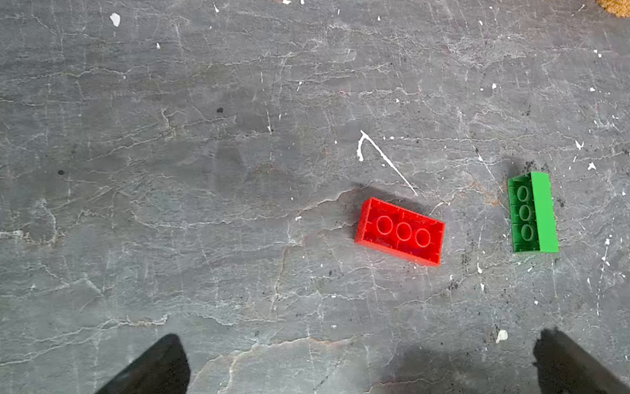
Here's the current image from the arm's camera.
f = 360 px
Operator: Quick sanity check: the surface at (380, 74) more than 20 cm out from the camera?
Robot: Yep.
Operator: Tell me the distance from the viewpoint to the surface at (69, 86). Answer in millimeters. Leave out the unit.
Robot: 262
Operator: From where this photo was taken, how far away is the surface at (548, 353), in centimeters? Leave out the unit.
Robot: 8.9
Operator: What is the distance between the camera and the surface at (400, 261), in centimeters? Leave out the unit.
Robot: 28.4
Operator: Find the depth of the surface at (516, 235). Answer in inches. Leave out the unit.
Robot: 12.1
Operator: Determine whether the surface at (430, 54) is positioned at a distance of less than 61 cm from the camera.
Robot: Yep.
